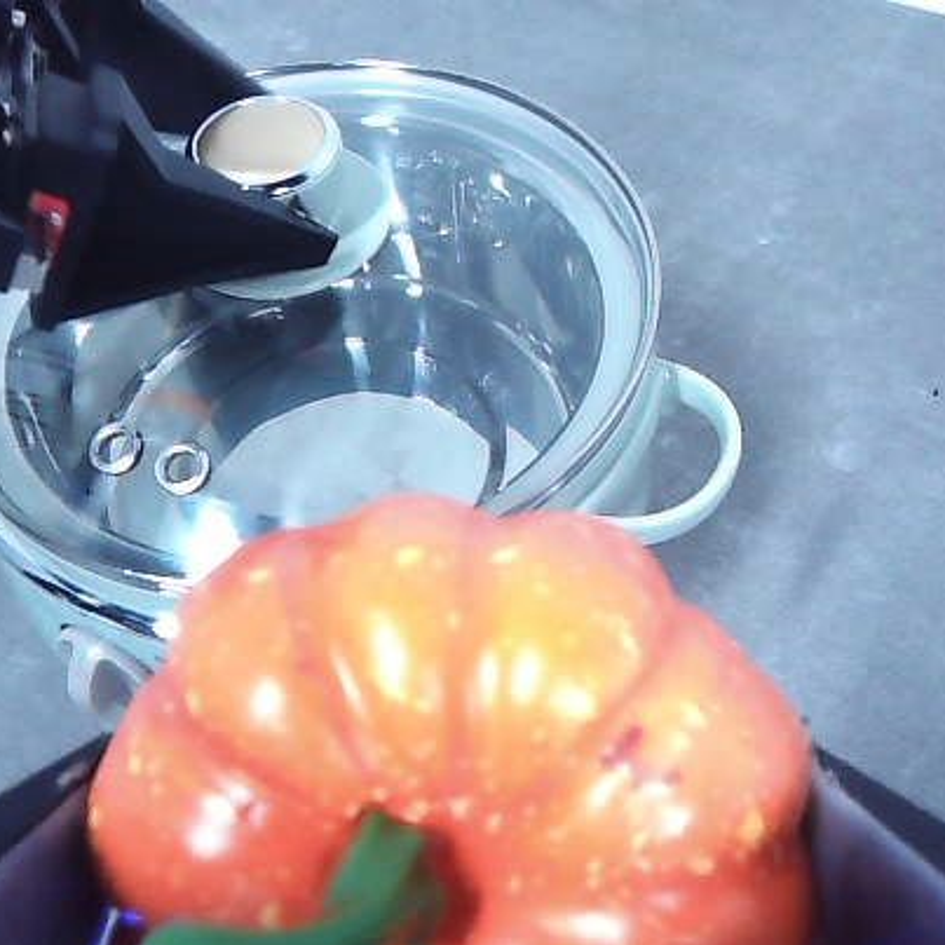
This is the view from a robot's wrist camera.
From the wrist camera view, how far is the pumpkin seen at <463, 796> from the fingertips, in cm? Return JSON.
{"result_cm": 4.0}
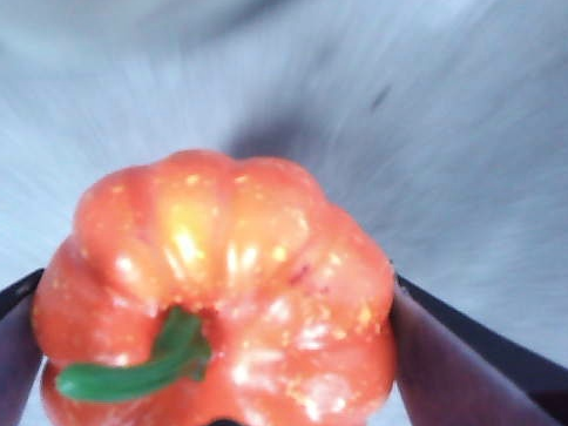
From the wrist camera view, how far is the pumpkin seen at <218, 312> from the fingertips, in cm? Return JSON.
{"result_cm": 3.6}
